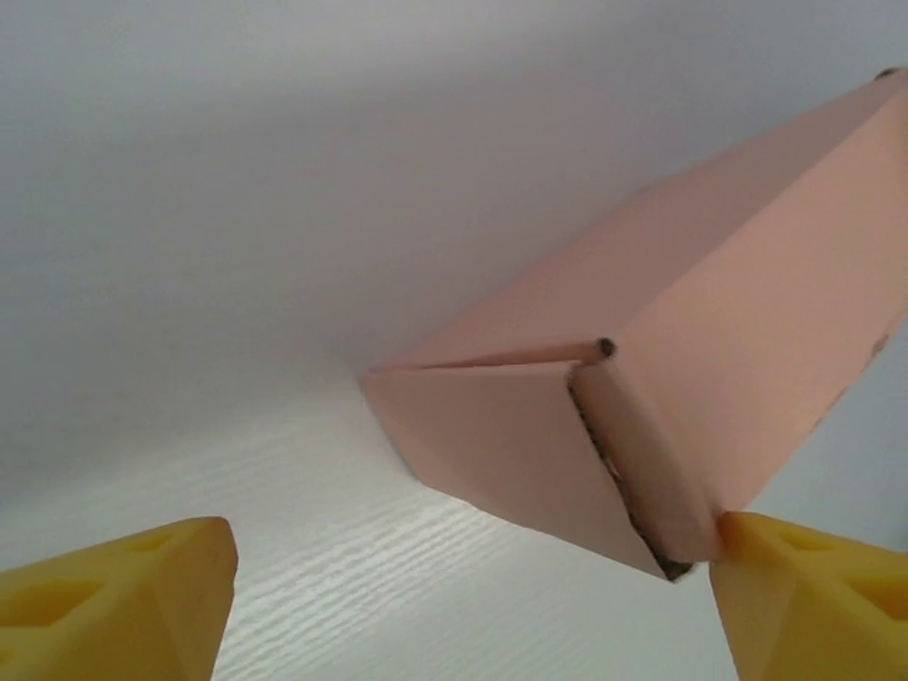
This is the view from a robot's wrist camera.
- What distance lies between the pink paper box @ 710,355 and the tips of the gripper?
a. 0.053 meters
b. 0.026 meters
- a. 0.053 meters
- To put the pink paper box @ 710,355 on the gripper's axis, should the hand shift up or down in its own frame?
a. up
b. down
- a. up
